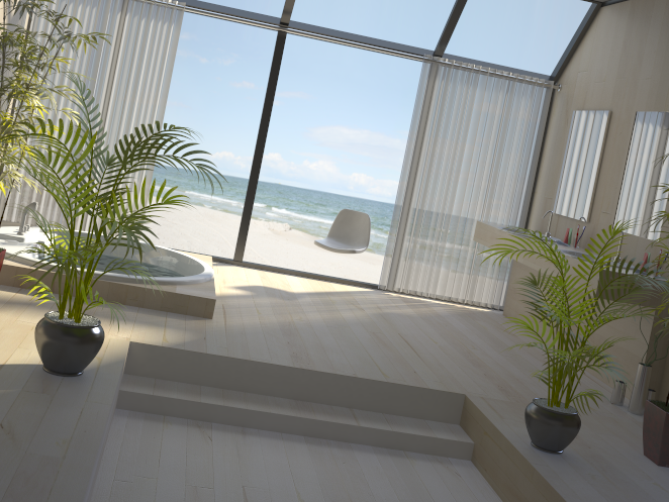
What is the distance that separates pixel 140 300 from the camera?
5480 mm

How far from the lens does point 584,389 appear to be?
574 centimetres

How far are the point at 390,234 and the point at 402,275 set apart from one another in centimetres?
37

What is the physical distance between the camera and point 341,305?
6.88 metres

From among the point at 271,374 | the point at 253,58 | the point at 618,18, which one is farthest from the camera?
the point at 253,58

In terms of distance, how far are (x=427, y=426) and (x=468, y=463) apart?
285mm

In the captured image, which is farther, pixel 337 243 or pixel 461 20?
pixel 461 20

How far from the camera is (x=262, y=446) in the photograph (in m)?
4.36

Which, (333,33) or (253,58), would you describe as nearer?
(333,33)

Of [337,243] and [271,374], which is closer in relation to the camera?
[271,374]

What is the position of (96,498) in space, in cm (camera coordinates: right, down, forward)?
(-90, 93, 347)

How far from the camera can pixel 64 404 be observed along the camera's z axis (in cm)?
361

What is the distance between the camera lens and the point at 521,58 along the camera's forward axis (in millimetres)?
17487

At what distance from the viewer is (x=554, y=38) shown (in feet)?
57.0

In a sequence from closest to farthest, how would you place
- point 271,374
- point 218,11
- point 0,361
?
point 0,361 → point 271,374 → point 218,11

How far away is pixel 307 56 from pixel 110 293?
1291cm

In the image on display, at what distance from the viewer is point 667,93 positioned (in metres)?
6.02

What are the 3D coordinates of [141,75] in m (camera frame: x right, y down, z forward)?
(-1.59, -1.45, 7.27)

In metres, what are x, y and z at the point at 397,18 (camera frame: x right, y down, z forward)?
(1.27, -4.65, 17.60)

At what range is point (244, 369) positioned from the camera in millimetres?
4812

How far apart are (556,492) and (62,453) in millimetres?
1972

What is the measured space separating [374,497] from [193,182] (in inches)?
559

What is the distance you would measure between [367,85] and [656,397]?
12.9 m
